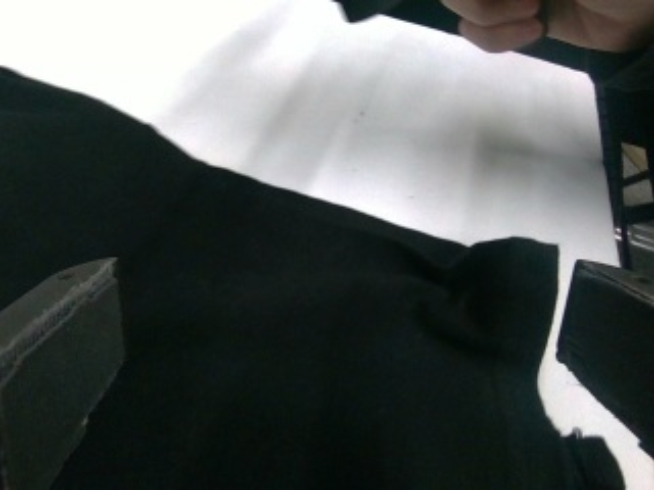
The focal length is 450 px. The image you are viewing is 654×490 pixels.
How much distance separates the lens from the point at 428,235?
23.6cm

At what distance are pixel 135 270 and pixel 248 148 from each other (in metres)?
0.102

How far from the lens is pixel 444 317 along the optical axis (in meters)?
0.206

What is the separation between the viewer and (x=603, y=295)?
0.084 metres

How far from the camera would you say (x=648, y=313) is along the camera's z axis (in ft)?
0.250

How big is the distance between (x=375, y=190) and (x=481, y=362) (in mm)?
108

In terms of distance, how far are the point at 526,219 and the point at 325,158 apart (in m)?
0.121

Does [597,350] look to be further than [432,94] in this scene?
No

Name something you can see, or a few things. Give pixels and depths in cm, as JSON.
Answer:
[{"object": "cloth", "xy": [509, 276], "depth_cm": 19.9}]

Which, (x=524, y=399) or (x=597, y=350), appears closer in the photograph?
(x=597, y=350)

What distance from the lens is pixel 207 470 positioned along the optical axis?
150 mm

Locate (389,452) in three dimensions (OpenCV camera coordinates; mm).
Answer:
(23, 77, 167)

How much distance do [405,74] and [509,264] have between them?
192 millimetres

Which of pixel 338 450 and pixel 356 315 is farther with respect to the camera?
pixel 356 315

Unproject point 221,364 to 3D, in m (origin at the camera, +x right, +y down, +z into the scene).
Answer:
(-0.042, 0.047, 0.172)

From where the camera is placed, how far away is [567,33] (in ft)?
0.761

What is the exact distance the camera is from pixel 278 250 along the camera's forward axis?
21.1 cm

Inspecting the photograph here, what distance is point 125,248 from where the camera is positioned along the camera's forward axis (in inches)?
7.81
